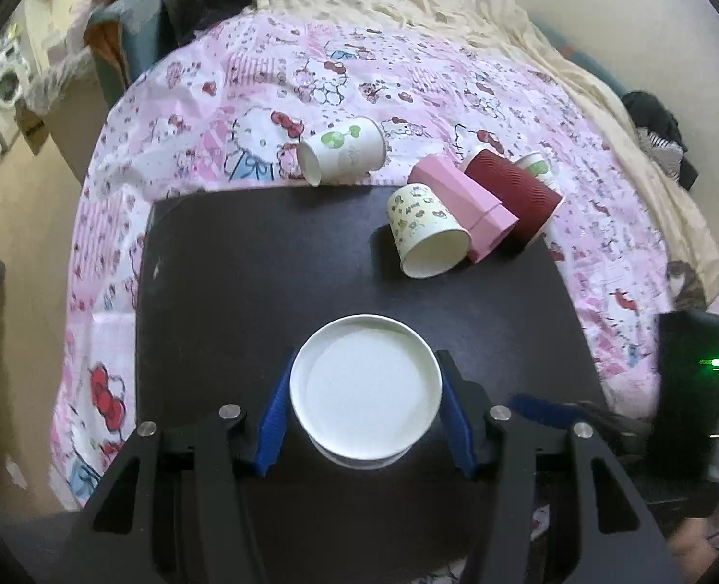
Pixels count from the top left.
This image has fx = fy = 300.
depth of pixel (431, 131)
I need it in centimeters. 39.4
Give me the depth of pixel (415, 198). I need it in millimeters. 258
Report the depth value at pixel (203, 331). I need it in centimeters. 21.8
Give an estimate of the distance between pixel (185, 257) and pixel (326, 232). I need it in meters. 0.139
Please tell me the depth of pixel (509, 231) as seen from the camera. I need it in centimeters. 29.3
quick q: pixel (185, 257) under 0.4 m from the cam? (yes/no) Yes.
